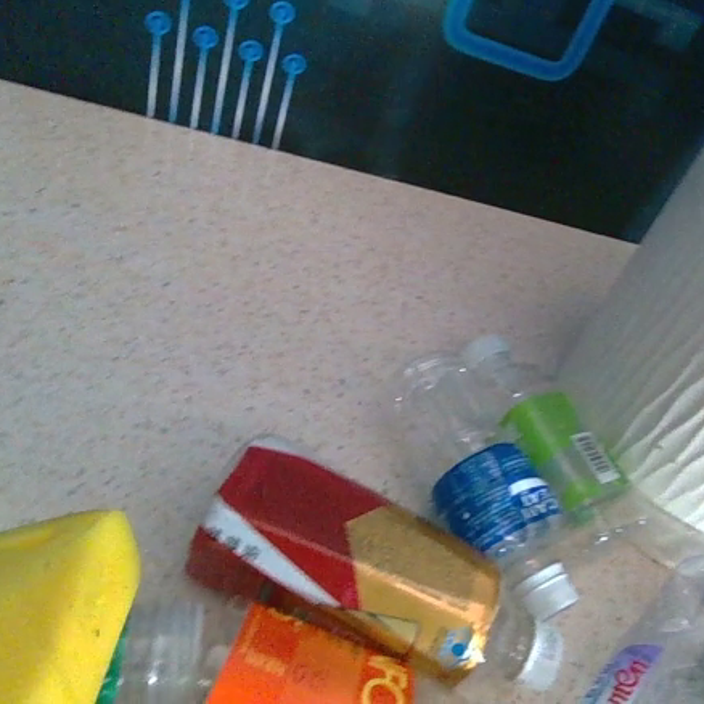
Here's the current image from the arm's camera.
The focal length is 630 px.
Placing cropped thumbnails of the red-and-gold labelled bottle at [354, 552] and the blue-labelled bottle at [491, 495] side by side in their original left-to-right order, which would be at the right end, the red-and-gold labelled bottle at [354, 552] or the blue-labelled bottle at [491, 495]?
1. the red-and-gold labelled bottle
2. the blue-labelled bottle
2

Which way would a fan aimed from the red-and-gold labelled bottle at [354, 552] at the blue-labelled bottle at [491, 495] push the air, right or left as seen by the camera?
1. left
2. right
2

